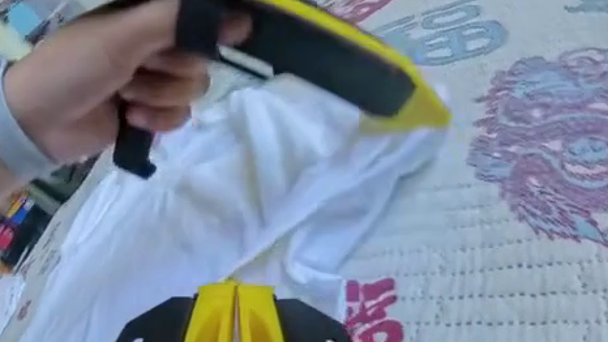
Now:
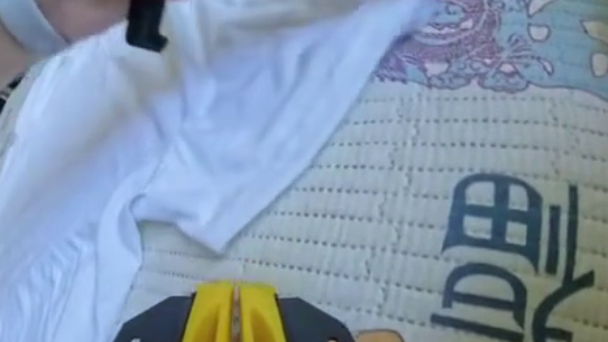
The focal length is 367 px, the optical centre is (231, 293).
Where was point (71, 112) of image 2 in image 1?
[127, 241]
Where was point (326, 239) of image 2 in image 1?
out of view
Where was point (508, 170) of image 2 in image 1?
out of view
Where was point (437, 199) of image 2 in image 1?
out of view
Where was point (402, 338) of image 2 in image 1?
out of view
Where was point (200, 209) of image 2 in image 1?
out of view
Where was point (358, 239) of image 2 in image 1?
out of view
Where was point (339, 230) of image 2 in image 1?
out of view
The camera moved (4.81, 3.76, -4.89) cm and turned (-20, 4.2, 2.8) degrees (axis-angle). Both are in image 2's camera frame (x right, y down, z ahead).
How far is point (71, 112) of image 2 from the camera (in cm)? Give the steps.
Same point in image 1: (127, 241)
Lens distortion: too large to triangulate
Depth by eye ~ 40.8 cm
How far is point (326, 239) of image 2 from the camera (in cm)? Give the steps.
Same point in image 1: out of view, so can't triangulate
Depth by eye ~ 16.2 cm
